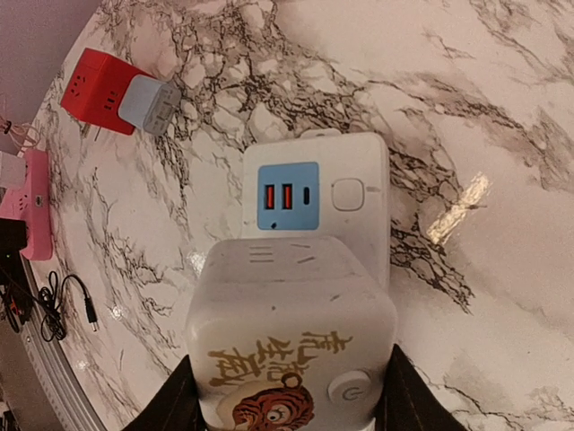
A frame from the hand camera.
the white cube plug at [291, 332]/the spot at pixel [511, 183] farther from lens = The spot at pixel [511, 183].
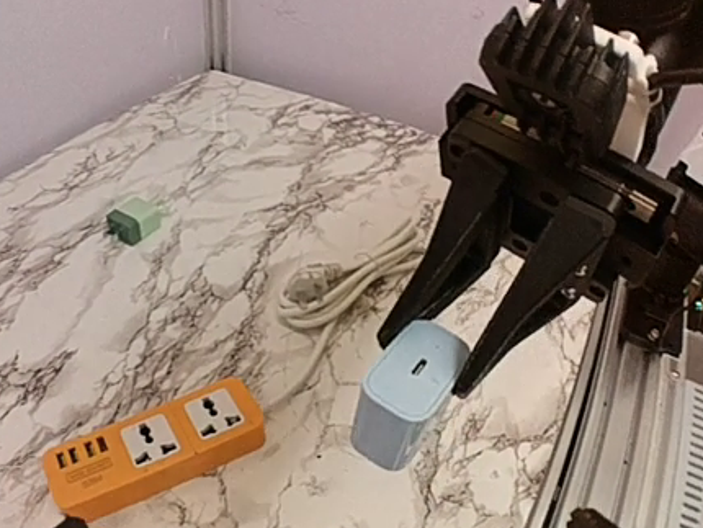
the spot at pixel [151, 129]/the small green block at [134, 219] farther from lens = The spot at pixel [151, 129].
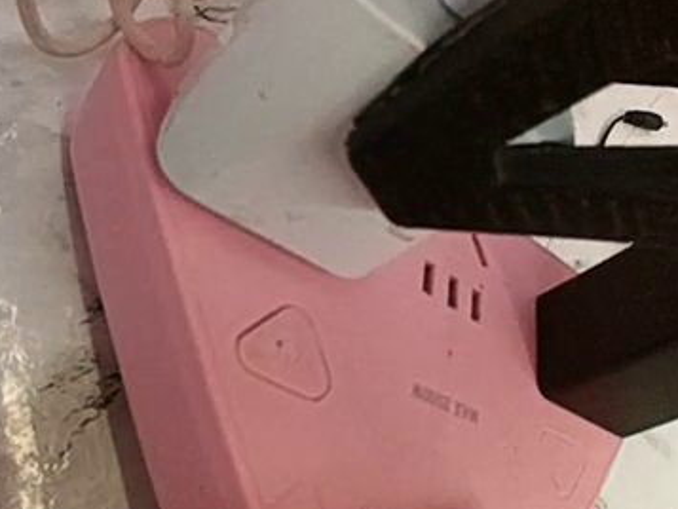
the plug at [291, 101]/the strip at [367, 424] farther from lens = The strip.
